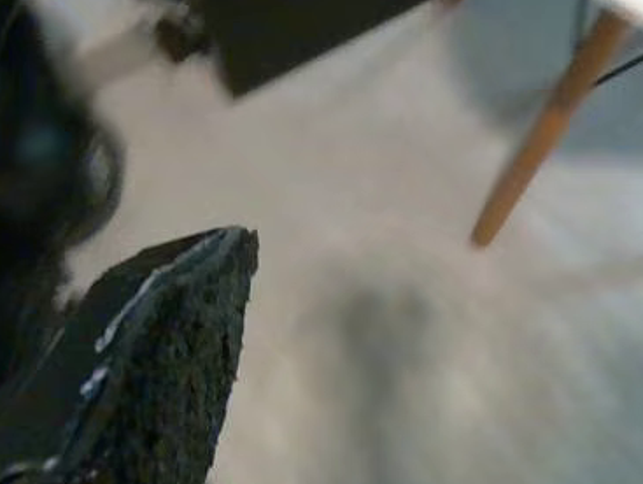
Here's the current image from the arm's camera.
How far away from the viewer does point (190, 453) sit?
It's 3.5 inches away.
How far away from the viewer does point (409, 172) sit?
It's 32.0 inches away.
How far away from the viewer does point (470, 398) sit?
It's 27.5 inches away.
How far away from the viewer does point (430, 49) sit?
It's 34.5 inches away.
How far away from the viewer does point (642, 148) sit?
It's 31.8 inches away.
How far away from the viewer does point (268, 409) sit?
It's 28.1 inches away.
